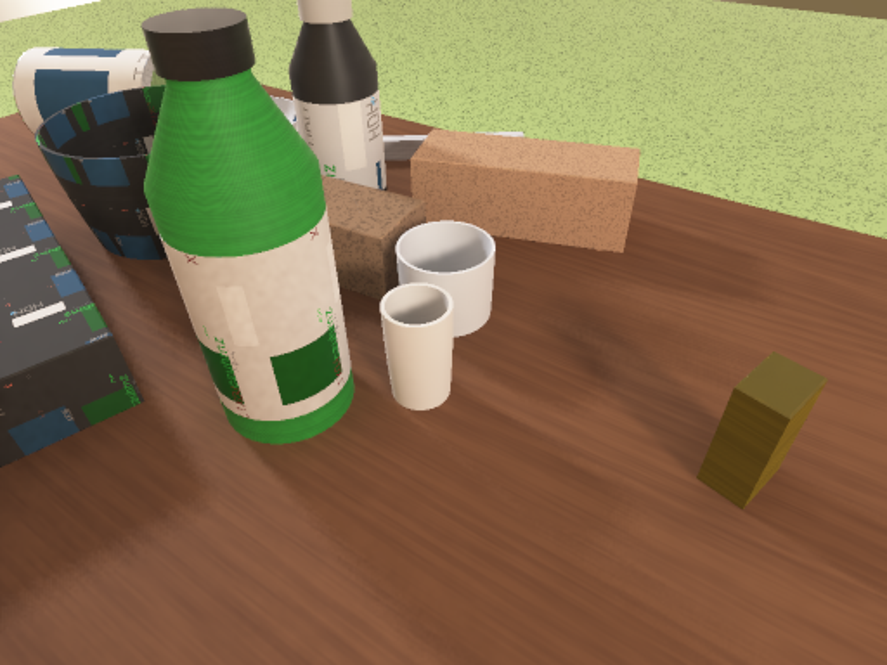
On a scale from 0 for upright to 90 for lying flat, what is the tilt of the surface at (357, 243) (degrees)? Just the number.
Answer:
1
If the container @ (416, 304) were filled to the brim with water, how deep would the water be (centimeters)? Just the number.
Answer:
4.7
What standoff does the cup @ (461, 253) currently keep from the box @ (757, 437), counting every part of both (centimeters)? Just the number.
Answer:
12.5
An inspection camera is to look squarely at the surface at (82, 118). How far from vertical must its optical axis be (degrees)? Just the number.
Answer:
86
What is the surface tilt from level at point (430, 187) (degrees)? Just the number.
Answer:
90
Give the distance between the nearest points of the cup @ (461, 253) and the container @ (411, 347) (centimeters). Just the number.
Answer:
2.2
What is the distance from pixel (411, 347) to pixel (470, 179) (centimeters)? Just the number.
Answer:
15.6
